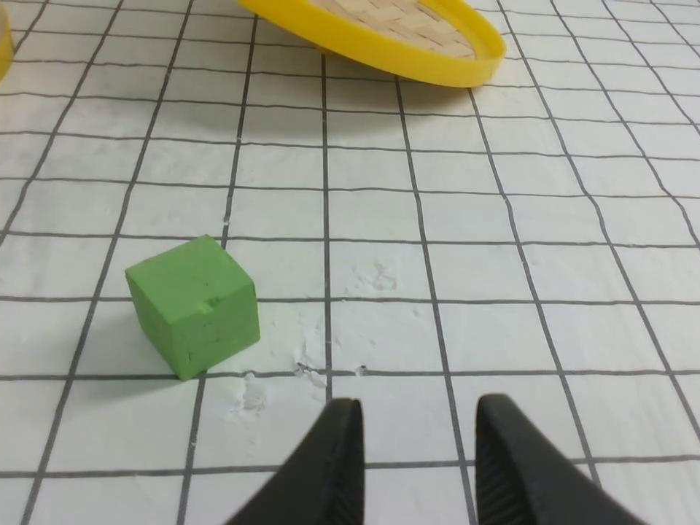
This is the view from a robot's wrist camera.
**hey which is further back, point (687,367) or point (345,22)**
Point (345,22).

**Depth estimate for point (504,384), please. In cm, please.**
26.1 centimetres.

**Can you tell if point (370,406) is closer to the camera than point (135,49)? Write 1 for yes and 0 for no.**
1

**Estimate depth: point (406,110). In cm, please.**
41.0 centimetres.

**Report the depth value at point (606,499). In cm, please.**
7.9 centimetres.

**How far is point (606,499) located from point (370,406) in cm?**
17.5 centimetres.

